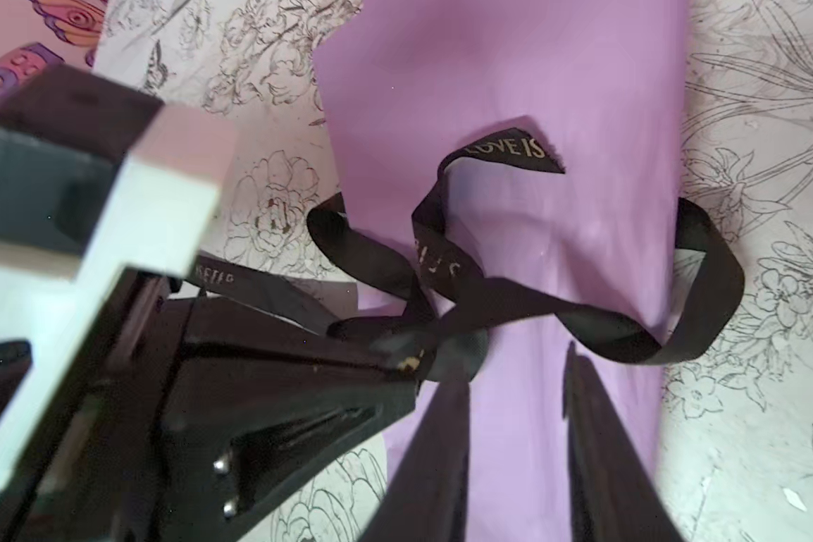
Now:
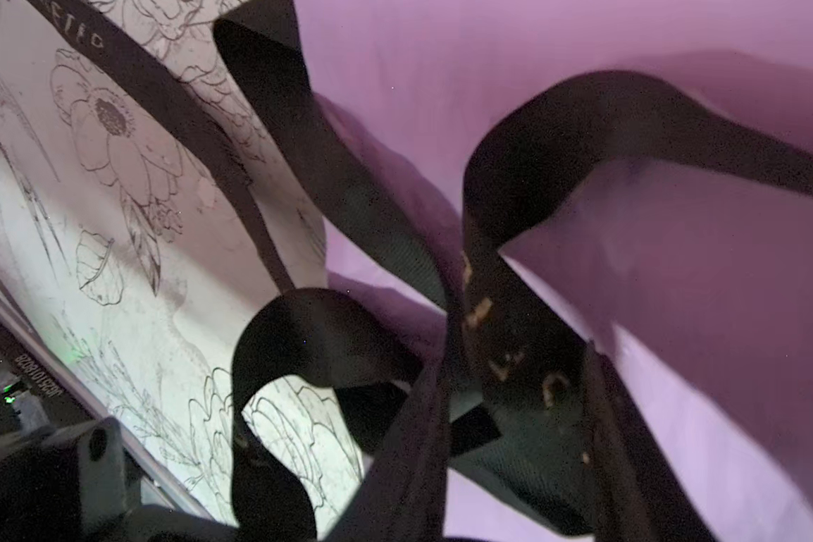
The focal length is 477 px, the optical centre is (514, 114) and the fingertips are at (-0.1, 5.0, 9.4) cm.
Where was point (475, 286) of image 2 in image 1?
[421, 245]
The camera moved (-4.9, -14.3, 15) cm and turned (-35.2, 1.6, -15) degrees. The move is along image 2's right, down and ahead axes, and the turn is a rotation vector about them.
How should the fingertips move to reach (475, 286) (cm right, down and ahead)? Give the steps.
Match in image 1: (421, 245)
Lens distortion: small
With the camera's turn undone = (421, 245) rotated by (35.2, -1.6, 15) degrees = (411, -88)
Disparity in y = -88 - 286 = -374 px
Pixels from centre = -88 - 114 = -202 px
Depth = (focal length * move down - pixels from centre * move ahead) / disparity = (477 * (-14.3) - (-202) * 15) / (-374) = (-6821.1 - (-3030)) / (-374) = -3791.1 / (-374) = 10.1 cm
Right of the camera ~ -0.8 cm
Down from the camera ~ 3.4 cm
Offset = (right, down, depth) - fingertips = (-0.8, 3.4, 10.1) - (-0.1, 5.0, 9.4) = (-0.7, -1.6, 0.7) cm
Between the fingers? maybe
